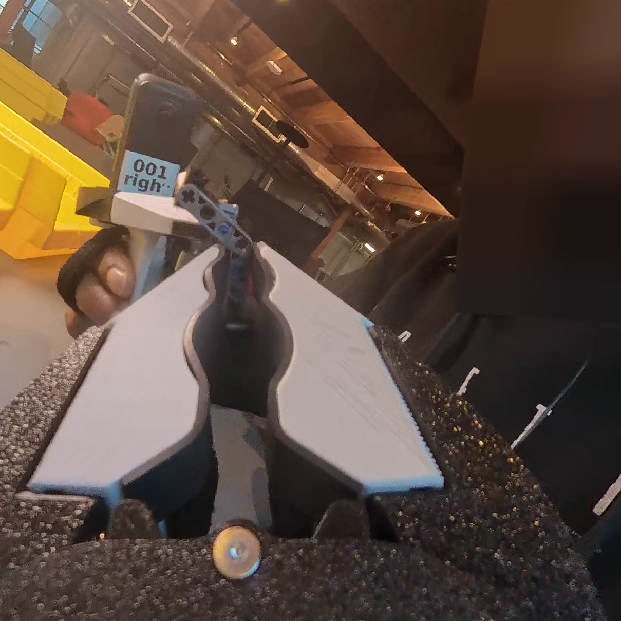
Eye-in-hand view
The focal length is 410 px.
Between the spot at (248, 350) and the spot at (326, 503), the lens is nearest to the spot at (326, 503).
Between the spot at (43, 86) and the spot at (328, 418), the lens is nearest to the spot at (328, 418).
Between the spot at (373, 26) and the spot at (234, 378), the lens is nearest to the spot at (234, 378).
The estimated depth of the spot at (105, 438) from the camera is 2.6 inches.
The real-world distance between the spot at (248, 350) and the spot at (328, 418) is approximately 12.9 inches.
